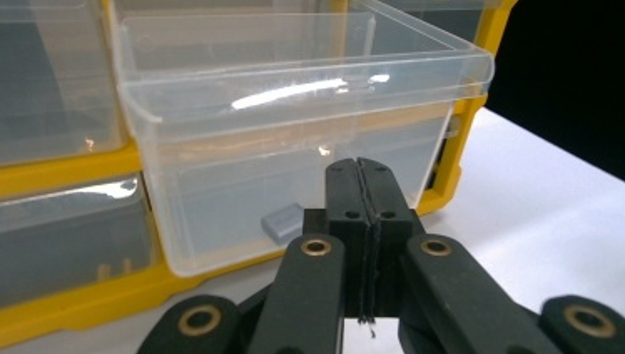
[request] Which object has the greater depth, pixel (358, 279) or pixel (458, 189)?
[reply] pixel (458, 189)
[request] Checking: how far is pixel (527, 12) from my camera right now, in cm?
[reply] 111.0 cm
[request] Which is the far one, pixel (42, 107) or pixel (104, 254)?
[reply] pixel (104, 254)
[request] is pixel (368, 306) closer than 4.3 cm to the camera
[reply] no
